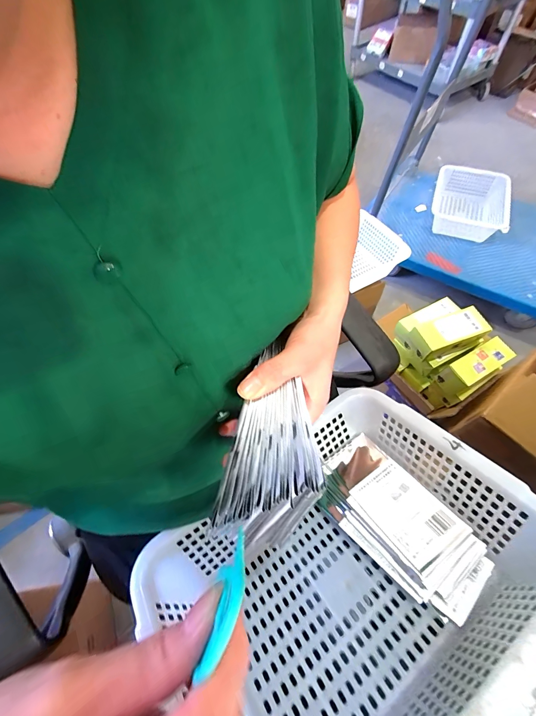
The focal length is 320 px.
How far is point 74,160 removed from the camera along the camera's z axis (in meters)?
0.13

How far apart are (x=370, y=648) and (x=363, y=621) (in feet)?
0.07

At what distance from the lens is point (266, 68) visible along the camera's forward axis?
176mm

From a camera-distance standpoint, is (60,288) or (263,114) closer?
(60,288)

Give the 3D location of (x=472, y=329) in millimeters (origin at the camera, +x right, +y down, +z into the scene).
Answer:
(481, -67, 745)

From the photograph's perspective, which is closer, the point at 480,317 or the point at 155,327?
the point at 155,327

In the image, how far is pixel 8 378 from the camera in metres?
0.16

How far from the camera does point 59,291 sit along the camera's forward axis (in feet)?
0.50

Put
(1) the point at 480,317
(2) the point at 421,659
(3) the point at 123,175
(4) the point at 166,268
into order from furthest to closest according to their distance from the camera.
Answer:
(1) the point at 480,317, (2) the point at 421,659, (4) the point at 166,268, (3) the point at 123,175

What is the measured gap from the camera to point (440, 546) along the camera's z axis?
1.043ft

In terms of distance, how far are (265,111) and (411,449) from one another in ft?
1.20

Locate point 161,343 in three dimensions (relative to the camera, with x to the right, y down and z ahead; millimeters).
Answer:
(-64, -9, 189)

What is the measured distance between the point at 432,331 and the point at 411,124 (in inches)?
29.24

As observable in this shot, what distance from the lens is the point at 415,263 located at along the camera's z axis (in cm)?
126.0

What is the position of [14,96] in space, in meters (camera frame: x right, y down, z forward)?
(-0.091, -0.094, 0.114)

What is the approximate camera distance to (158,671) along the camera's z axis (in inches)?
4.50

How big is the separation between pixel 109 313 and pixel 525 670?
0.35m

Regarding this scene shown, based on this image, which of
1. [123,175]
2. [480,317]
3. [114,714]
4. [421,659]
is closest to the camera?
[114,714]

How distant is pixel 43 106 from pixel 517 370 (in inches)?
34.31

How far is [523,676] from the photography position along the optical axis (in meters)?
0.21

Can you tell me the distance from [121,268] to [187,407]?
0.11 m

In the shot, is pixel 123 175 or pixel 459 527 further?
pixel 459 527

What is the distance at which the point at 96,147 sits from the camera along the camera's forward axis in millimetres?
134
